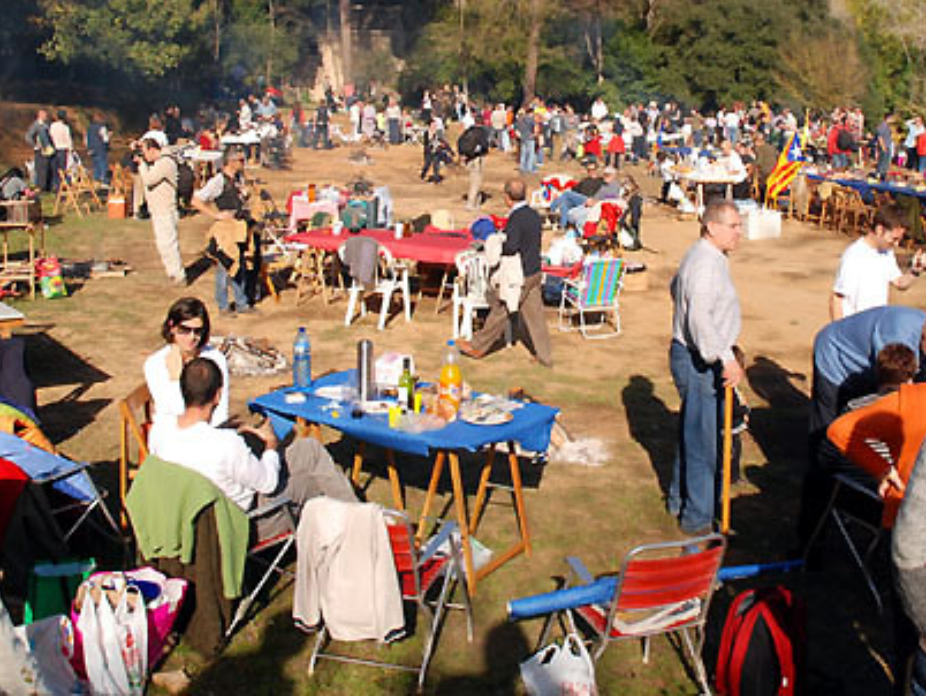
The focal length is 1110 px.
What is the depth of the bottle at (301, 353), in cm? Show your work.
Edges: (301, 326), (301, 389)
Real size ≈ 32.3 cm
Size in the image = 389 − 326 = 63 px
Depth = focal length × real size ÷ size in the image = 1110 × 32.3 ÷ 63 = 569.1 cm
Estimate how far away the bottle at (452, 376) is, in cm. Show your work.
Edges: (450, 341), (450, 420)
Real size ≈ 37.5 cm
Size in the image = 420 − 341 = 79 px
Depth = focal length × real size ÷ size in the image = 1110 × 37.5 ÷ 79 = 526.9 cm
